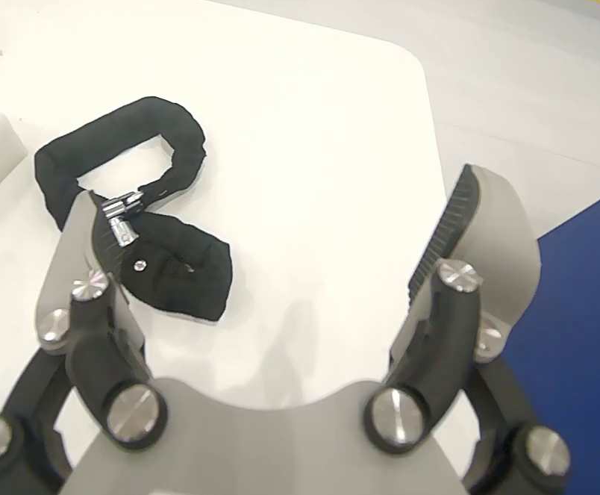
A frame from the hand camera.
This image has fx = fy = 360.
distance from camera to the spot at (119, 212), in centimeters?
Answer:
In camera coordinates, the spot at (119, 212) has a depth of 24.8 cm.
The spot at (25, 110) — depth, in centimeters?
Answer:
From where the picture was taken, the spot at (25, 110) is about 28.6 cm away.
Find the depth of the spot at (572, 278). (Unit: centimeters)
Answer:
The range from the camera to the spot at (572, 278) is 45.0 cm.
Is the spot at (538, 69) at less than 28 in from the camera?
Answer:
no
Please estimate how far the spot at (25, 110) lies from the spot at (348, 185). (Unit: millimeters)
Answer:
Measured in 3D, the distance from the spot at (25, 110) to the spot at (348, 185) is 318 mm.
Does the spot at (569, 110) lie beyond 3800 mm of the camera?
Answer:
no
